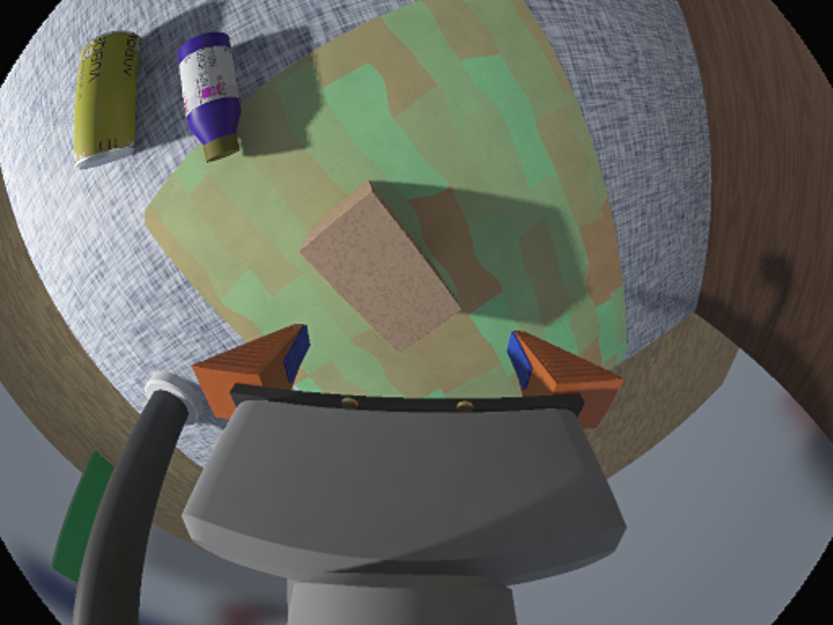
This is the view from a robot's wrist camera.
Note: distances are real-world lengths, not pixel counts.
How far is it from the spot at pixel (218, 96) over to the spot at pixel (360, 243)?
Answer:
0.163 metres.
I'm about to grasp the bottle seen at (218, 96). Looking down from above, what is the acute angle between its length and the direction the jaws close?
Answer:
78°.
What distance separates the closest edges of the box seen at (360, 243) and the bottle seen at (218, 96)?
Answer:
0.094 metres.
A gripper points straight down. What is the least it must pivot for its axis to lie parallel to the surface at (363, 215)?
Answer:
90°.
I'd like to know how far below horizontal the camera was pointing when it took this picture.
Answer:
58°.
